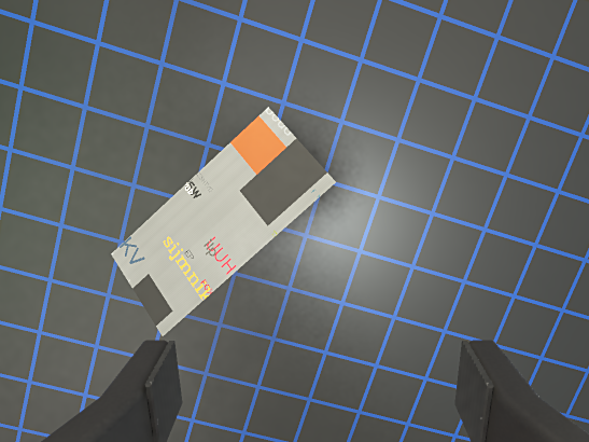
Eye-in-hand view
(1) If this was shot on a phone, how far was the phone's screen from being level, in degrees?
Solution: 10
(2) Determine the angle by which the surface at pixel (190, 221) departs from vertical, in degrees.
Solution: 59
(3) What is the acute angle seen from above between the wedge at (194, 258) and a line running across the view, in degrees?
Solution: 42
